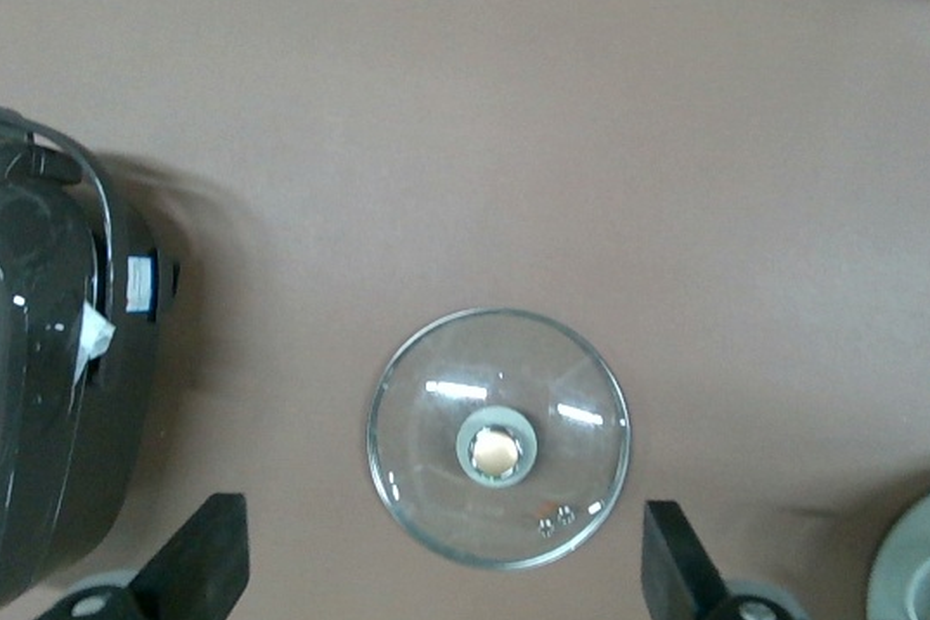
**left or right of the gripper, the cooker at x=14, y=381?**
Left, I think.

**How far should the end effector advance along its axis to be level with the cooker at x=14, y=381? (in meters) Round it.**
I'd say 0.29m.

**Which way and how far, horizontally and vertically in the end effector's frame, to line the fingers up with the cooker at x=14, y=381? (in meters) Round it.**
Go 0.32m to the left and 0.03m down.

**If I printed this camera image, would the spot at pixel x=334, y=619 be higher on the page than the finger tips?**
No.

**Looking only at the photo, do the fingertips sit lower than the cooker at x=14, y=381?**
Yes.

